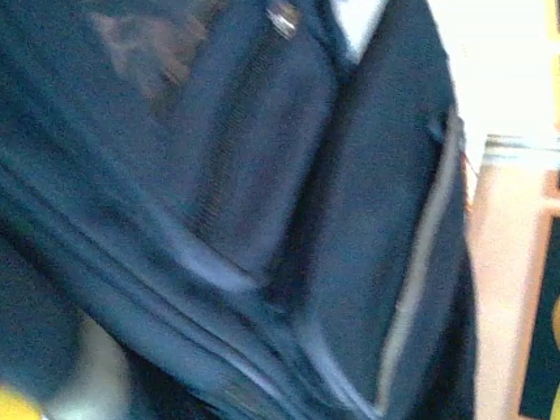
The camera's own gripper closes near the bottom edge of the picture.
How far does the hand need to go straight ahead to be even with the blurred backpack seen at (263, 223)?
The approach depth from the fingertips to the blurred backpack seen at (263, 223) is about 83 millimeters.
